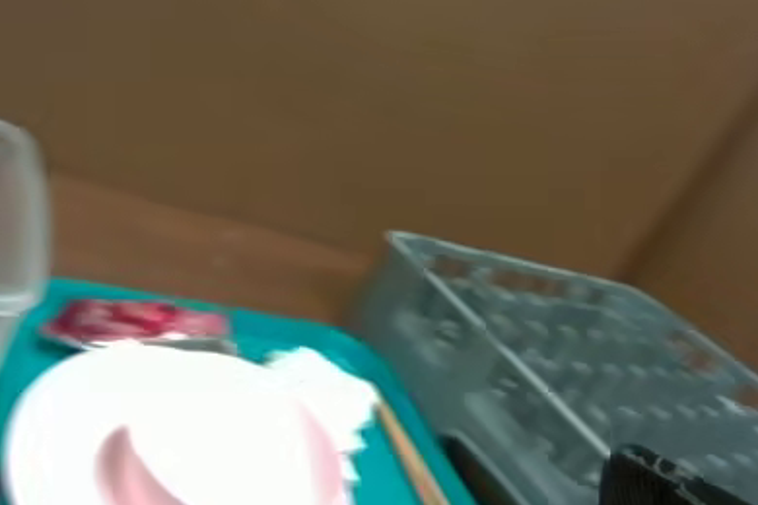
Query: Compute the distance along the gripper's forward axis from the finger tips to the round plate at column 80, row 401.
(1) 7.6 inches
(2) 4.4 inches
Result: 1
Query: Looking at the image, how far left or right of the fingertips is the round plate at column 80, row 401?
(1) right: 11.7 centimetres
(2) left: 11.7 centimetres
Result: 2
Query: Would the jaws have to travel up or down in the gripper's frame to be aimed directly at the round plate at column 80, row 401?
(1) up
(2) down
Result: 2
